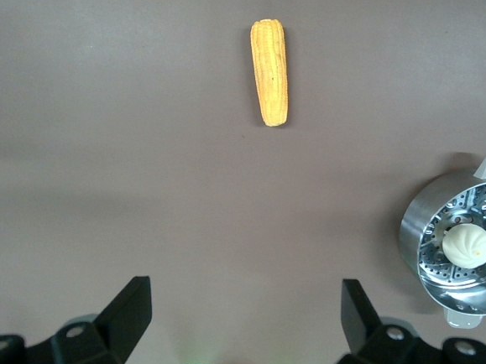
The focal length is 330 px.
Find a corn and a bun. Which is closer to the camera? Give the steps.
Corn: pixel (270, 70), depth ≈ 47.8 cm
Bun: pixel (466, 244), depth ≈ 55.0 cm
Comparison: 47.8 < 55.0
Closer to the camera: corn
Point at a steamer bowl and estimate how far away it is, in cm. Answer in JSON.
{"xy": [415, 234], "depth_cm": 52.7}
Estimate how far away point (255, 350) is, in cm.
65.2
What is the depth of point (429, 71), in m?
0.523
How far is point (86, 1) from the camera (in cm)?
49.1
